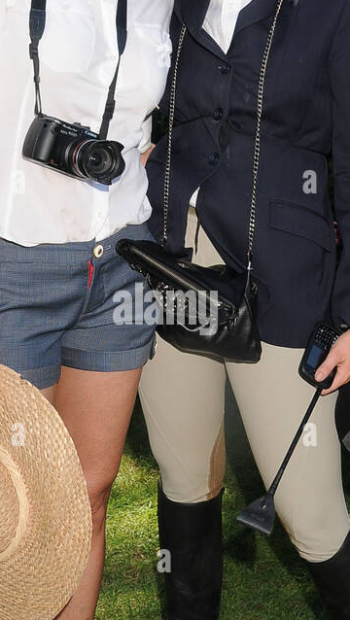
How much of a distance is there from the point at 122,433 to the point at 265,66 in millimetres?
997

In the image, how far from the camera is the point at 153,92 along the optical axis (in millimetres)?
2536

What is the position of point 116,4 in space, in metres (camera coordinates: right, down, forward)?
(-0.14, -0.72, 2.47)

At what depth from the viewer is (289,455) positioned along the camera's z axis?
2.63 meters

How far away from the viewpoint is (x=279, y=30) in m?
2.53

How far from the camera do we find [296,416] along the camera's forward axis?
8.67 ft

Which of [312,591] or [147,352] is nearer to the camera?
[147,352]

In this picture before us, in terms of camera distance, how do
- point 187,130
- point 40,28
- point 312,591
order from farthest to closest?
point 312,591
point 187,130
point 40,28

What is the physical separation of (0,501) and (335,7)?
140 cm

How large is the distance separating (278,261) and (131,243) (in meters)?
0.38

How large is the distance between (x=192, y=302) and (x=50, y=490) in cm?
56

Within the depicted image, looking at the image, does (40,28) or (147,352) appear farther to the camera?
(147,352)

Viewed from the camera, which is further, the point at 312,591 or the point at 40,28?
the point at 312,591

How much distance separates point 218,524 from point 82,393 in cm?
73

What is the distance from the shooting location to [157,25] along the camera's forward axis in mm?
2579

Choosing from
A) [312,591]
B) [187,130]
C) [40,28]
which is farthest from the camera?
[312,591]

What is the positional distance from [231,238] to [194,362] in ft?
1.24

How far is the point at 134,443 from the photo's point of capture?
17.8ft

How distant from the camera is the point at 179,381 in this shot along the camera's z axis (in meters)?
2.81

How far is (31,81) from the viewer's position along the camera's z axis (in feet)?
7.55

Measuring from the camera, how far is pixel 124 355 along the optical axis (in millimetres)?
2602

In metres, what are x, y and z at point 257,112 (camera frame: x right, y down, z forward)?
(0.20, -0.48, 2.55)

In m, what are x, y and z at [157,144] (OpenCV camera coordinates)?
(-0.05, -0.45, 2.85)
